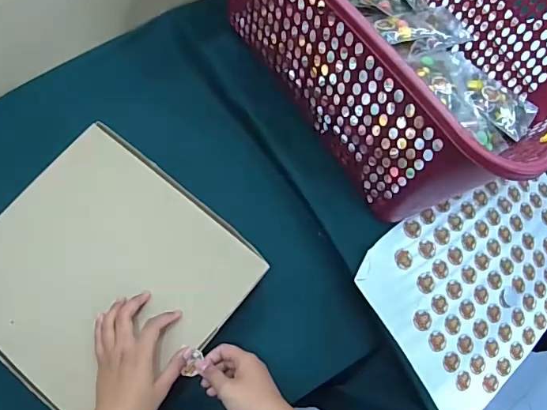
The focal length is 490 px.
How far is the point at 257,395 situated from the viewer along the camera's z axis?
0.476 m

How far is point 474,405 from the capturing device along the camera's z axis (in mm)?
651

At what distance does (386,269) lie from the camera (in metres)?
0.698

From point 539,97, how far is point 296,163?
439 mm

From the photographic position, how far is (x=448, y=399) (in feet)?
2.126

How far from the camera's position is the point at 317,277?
684mm

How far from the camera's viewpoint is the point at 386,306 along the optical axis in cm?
67.8

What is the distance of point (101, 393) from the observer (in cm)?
48.0

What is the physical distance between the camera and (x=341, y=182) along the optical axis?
735 millimetres

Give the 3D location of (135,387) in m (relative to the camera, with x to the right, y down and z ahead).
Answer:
(-0.144, 0.199, 0.482)

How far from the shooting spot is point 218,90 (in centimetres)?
75.5

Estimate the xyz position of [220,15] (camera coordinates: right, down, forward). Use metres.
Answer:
(-0.085, -0.341, 0.821)

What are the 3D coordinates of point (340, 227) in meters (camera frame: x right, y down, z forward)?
(0.099, 0.033, 0.713)
